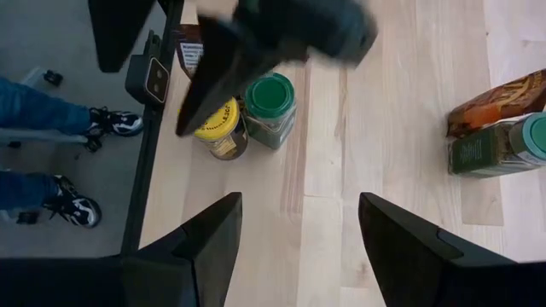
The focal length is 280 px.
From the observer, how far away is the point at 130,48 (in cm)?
17.2

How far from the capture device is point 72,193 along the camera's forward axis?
108.0 cm

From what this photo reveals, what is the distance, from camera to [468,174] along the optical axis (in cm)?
31.1

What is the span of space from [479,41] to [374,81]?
0.160 m

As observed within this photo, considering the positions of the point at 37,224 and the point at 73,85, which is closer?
the point at 37,224

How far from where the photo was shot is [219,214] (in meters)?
0.082

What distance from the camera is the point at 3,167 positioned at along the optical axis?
1.154 metres

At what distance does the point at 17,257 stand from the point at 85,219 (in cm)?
30.9

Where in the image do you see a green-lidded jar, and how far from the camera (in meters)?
(270,108), 0.238 meters

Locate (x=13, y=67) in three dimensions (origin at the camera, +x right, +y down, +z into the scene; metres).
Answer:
(-1.183, -0.391, 1.242)

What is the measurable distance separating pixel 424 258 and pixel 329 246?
0.263m

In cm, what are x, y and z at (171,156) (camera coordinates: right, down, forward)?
(-12.6, 0.3, 33.9)

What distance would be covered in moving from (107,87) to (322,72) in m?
1.194

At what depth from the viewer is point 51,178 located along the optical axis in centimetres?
105.9

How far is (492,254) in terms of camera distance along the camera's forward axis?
0.200ft

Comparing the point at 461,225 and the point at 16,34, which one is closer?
the point at 461,225

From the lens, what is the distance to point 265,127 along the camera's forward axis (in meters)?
0.264

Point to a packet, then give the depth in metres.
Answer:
(503,101), 0.268 metres
